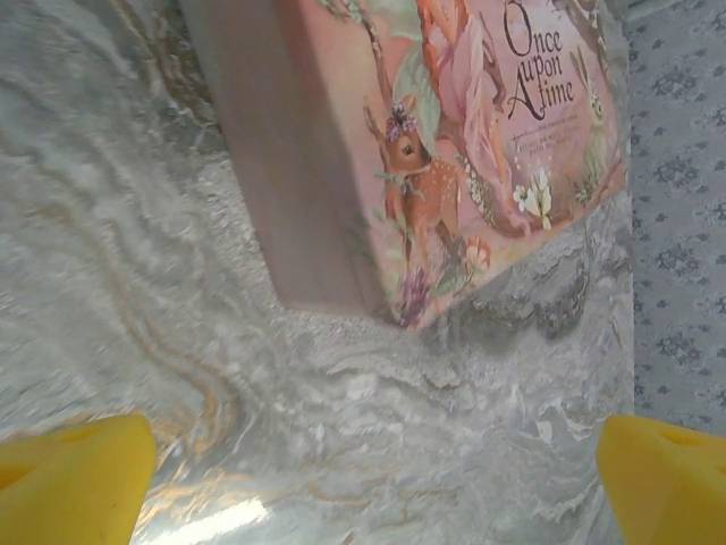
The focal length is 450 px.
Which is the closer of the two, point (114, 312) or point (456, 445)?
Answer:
point (114, 312)
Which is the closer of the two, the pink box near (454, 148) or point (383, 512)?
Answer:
the pink box near (454, 148)
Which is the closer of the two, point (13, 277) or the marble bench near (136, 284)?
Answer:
point (13, 277)
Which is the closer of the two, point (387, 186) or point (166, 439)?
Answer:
point (387, 186)
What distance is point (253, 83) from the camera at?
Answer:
about 17.5 centimeters
